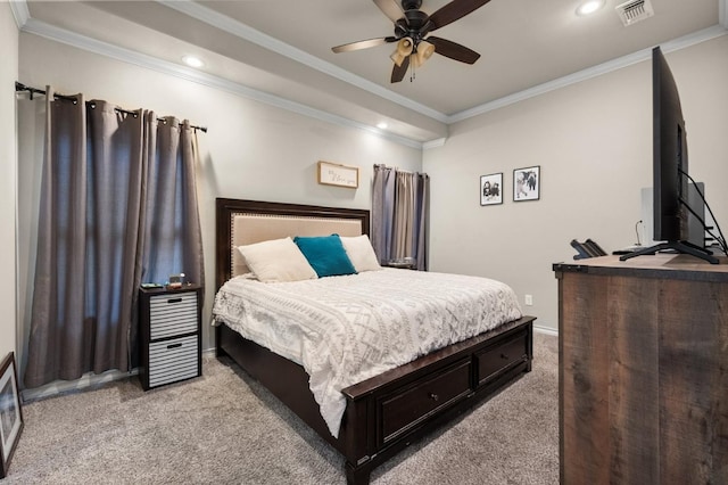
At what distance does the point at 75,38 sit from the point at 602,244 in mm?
4944

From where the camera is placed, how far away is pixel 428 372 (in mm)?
1755

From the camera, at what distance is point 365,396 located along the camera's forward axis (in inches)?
57.7

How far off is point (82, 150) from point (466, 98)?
3970mm

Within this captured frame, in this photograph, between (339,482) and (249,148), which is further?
(249,148)

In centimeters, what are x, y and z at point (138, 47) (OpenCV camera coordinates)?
(-179, -154, 254)

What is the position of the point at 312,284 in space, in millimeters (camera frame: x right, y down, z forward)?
(-423, 339, 2631)

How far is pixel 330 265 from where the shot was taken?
3.16 m

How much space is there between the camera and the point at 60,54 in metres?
2.35

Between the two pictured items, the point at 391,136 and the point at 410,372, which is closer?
the point at 410,372

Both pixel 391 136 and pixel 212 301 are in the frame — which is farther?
pixel 391 136

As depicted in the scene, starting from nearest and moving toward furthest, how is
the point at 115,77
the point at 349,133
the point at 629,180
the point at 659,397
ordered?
the point at 659,397 < the point at 115,77 < the point at 629,180 < the point at 349,133

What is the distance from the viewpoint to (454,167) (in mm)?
4699

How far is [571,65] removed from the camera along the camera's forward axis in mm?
3328

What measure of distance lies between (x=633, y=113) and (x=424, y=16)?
2.40 metres

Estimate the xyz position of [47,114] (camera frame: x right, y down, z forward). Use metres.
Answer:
(-2.13, -0.86, 2.16)

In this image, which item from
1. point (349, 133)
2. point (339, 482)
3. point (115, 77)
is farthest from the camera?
point (349, 133)

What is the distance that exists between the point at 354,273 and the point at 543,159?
102 inches

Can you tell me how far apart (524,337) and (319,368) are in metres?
1.83

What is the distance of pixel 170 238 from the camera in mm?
2725

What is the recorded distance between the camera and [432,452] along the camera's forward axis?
1.67m

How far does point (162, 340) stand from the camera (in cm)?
238

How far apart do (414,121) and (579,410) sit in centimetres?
393
